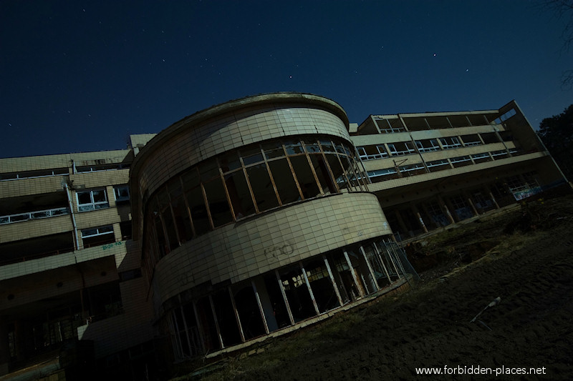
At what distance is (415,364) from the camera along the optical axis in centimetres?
456

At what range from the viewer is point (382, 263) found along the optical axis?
11.2 meters

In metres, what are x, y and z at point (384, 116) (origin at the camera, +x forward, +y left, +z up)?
(32.69, -11.60, 8.84)

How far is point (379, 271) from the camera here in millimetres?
11773

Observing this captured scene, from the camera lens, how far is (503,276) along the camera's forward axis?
8.01 m

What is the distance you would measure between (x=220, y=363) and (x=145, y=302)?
14692 mm

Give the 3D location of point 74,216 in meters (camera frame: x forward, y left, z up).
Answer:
(21.95, 16.87, -2.05)

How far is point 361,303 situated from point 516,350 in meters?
5.57

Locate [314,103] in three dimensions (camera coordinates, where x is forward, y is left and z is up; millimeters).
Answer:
(12648, -1266, 4012)

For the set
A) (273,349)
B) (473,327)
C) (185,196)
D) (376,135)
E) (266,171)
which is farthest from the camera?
(376,135)

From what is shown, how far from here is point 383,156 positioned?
29.9 meters

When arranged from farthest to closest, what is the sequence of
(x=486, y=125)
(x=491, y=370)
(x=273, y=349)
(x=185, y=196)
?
(x=486, y=125)
(x=185, y=196)
(x=273, y=349)
(x=491, y=370)

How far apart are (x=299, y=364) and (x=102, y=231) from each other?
22.3m

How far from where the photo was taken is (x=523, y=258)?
31.2ft

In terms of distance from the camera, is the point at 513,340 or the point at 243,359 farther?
the point at 243,359

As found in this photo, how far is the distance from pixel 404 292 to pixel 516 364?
6.59m

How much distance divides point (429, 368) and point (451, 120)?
4279cm

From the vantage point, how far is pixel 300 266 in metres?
9.68

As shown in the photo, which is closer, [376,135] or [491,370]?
[491,370]

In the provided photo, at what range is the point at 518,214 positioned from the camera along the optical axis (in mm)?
20188

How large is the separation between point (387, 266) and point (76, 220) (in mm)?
23338

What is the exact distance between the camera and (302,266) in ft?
31.9

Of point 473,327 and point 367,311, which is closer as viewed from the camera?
point 473,327
